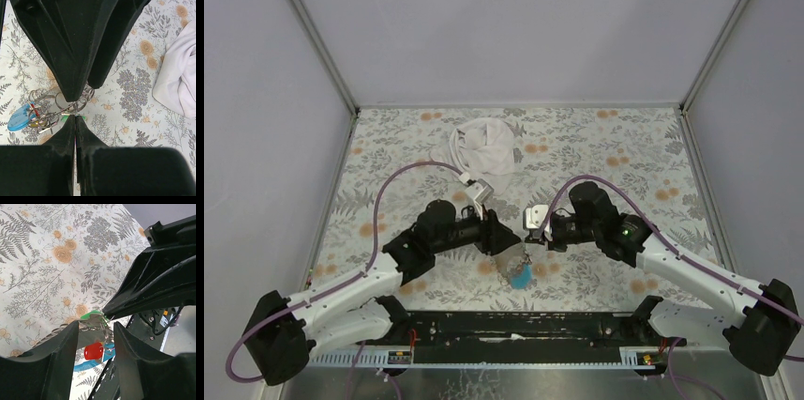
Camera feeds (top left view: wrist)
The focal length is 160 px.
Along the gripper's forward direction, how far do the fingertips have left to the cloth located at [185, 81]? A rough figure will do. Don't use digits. nineteen centimetres
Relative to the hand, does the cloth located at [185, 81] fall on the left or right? right
